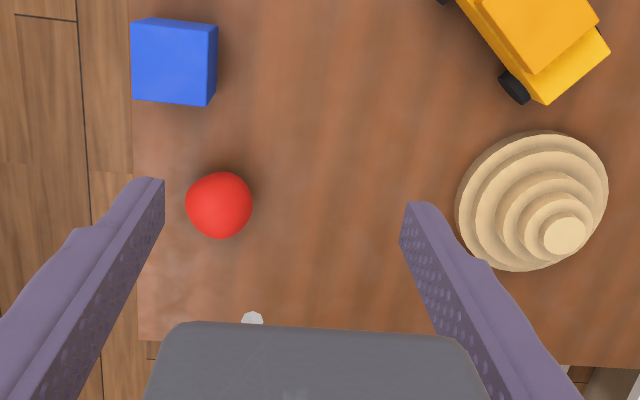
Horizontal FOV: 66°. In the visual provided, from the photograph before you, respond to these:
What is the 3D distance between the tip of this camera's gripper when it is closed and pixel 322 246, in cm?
32.1

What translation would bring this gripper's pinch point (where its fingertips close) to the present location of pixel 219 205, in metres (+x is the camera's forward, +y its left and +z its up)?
(0.234, 0.071, -0.001)

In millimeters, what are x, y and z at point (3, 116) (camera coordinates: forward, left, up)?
(1222, 789, 208)

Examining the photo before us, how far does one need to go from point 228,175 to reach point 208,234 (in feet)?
0.175

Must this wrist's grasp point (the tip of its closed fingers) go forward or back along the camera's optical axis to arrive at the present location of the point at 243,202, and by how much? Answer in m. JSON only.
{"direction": "forward", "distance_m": 0.250}

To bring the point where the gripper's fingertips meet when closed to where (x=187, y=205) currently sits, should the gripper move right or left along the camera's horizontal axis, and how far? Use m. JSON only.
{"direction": "left", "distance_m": 0.101}

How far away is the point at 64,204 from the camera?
4.353 feet

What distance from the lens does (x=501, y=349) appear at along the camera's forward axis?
0.333 feet

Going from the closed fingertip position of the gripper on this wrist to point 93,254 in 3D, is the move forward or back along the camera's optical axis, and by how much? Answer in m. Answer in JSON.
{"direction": "back", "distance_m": 0.055}

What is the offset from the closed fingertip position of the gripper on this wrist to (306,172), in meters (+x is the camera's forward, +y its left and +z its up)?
(0.285, 0.001, 0.029)

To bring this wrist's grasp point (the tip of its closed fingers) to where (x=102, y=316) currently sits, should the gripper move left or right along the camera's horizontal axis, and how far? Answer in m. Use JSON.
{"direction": "left", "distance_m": 0.036}

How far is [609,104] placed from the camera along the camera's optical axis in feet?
1.456

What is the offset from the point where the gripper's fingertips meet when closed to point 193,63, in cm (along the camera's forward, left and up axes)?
(18.7, 8.0, 10.3)

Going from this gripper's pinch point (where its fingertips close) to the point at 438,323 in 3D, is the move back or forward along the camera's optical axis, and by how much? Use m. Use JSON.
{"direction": "back", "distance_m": 0.041}

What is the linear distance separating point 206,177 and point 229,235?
54 millimetres

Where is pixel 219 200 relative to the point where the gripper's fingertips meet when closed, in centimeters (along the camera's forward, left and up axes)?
(23.5, 7.1, 0.4)

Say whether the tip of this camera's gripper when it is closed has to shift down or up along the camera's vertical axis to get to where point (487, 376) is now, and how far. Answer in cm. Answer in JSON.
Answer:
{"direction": "down", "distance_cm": 3.2}

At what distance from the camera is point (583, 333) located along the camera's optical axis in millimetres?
552

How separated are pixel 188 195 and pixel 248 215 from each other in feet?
0.176

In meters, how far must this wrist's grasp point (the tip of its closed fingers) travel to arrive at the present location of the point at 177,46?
0.233
